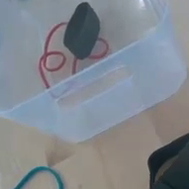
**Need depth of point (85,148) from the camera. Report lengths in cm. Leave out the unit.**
27.2

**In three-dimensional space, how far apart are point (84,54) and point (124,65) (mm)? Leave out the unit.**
115

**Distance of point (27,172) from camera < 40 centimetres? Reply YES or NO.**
YES

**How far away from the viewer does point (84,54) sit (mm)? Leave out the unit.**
312

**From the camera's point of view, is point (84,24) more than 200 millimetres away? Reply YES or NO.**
YES

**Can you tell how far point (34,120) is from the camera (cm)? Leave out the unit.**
23.1

